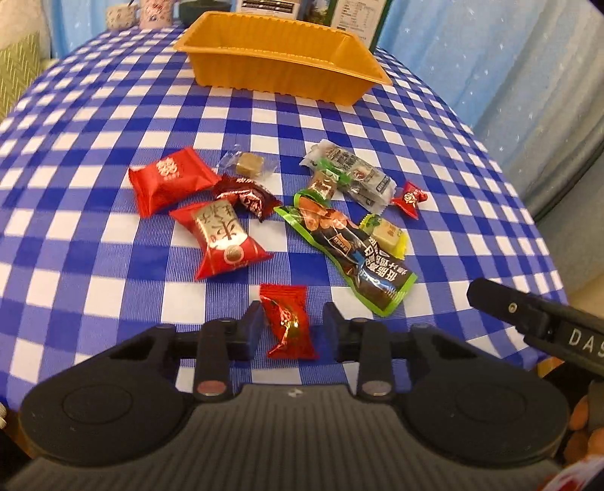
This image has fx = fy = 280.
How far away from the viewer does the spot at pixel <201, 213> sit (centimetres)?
Roughly 17.0 centimetres from the viewpoint.
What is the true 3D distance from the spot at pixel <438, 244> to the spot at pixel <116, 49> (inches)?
About 23.9 inches.
